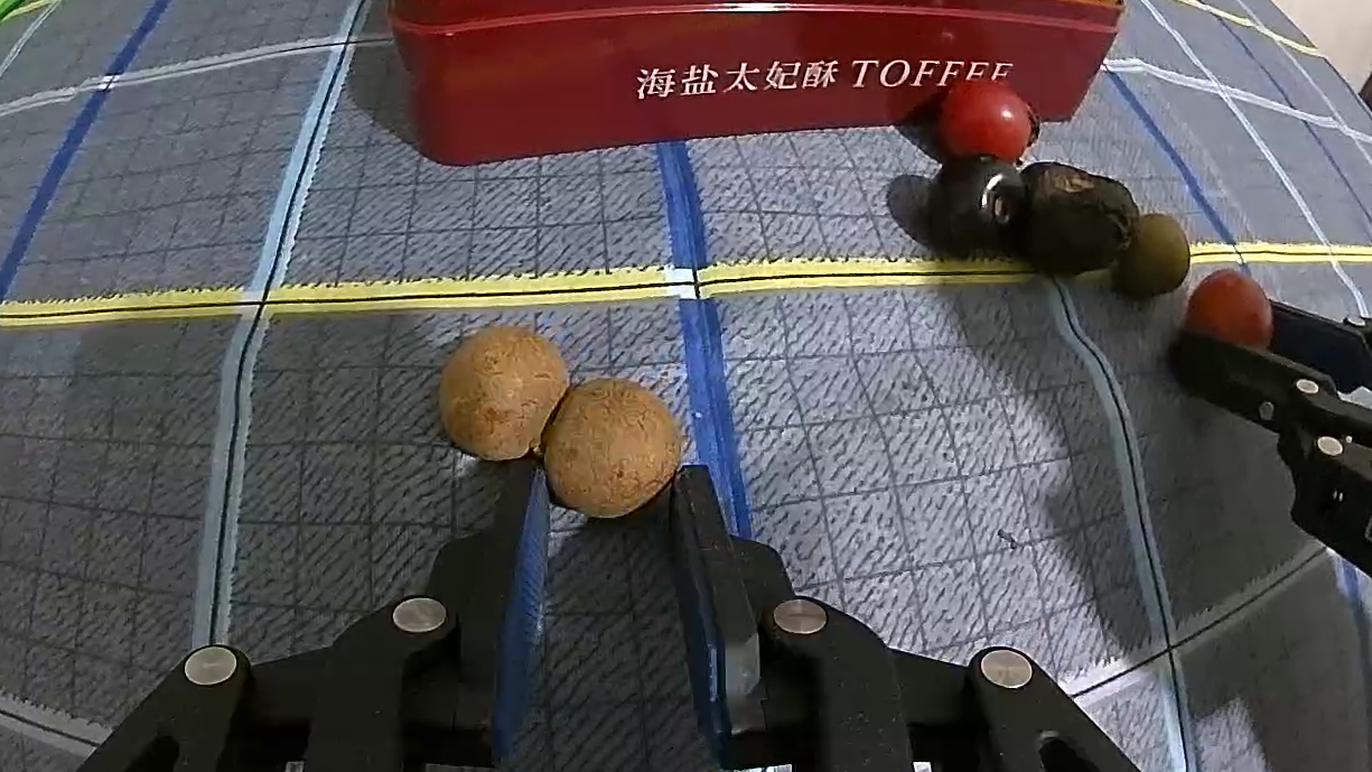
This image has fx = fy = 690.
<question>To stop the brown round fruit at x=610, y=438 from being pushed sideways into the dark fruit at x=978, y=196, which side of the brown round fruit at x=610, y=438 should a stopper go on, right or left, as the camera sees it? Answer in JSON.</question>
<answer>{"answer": "right"}</answer>
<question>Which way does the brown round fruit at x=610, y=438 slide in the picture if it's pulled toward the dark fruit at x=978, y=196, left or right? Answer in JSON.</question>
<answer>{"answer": "right"}</answer>
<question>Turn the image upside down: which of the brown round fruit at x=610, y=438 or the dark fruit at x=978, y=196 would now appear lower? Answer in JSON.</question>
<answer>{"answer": "the dark fruit"}</answer>
